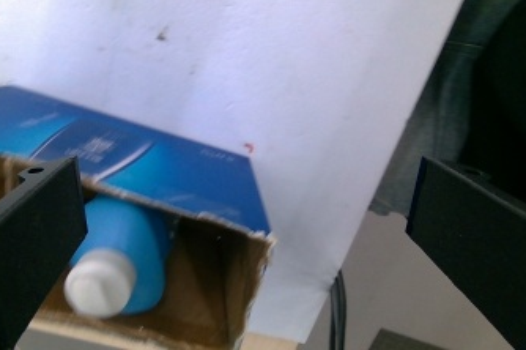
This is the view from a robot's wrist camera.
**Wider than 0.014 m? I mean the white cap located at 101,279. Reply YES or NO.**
YES.

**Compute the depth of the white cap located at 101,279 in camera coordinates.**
~17 cm.

